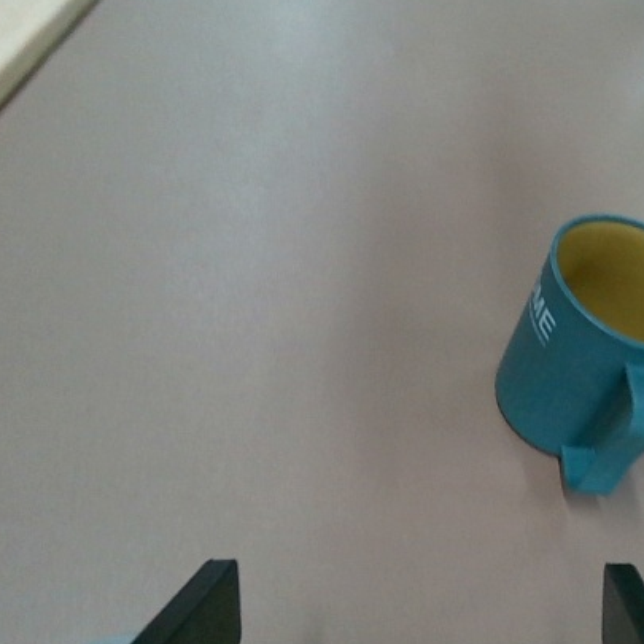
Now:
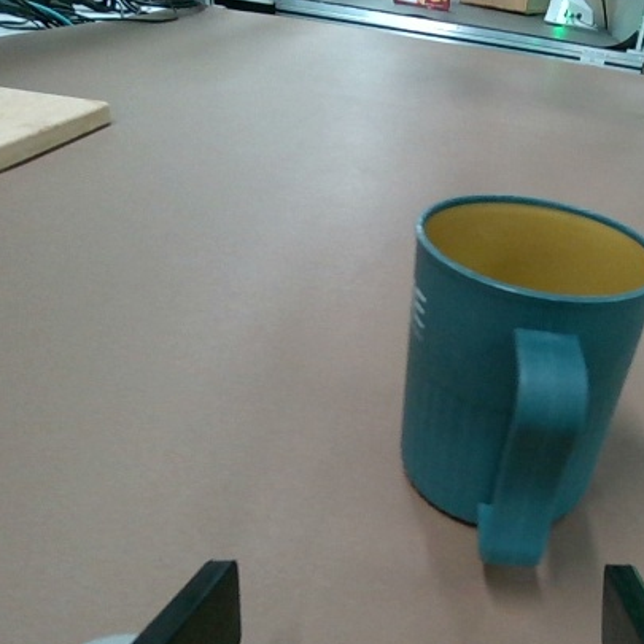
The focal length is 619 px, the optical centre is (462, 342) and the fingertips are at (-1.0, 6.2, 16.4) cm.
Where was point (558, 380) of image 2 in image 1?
out of view
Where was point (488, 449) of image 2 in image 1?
[581, 418]
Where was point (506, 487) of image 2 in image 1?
[598, 452]
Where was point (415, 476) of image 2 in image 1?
[513, 420]
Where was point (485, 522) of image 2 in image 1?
[569, 459]
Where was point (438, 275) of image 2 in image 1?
[569, 314]
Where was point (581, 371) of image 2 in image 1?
out of view
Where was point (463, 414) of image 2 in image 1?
[568, 398]
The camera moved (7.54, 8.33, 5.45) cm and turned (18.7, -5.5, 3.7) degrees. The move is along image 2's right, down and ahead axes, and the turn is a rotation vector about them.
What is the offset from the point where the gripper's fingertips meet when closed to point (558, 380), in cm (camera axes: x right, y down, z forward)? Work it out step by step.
In image 1: out of view, so can't triangulate
Depth by eye ≈ 15.5 cm
Right of the camera = (x - centre x) × depth / focal length = (558 - 462) × 15.5 / 619 = 2.4 cm
Down from the camera = (y - centre y) × depth / focal length = (380 - 342) × 15.5 / 619 = 1.0 cm
From the fingertips = (right, down, depth) - fingertips = (2.4, 1.0, 15.5) - (-1.0, 6.2, 16.4) = (3.4, -5.2, -0.9) cm
Would the fingertips close on that exact spot? no
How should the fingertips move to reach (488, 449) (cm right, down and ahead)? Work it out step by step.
In image 1: (581, 418)
Lens distortion: small
Corrected for the turn = (581, 418) rotated by (-18.7, 5.5, -3.7) degrees = (672, 634)
Disparity in y = 634 - 449 = 185 px
Pixels from centre = 634 - 342 = 292 px
Depth = (focal length × move down - pixels from centre × move ahead) / disparity = (619 × 8.33 - 292 × 5.45) / 185 = (5156.27 - 1591.4) / 185 = 3564.87 / 185 = 19.3 cm
Right of the camera = (x - centre x) × depth / focal length = (488 - 462) × 19.3 / 619 = 0.8 cm
Down from the camera = (y - centre y) × depth / focal length = (449 - 342) × 19.3 / 619 = 3.3 cm
From the fingertips = (right, down, depth) - fingertips = (0.8, 3.3, 19.3) - (-1.0, 6.2, 16.4) = (1.8, -2.9, 2.9) cm
Would the fingertips close on that exact spot? no
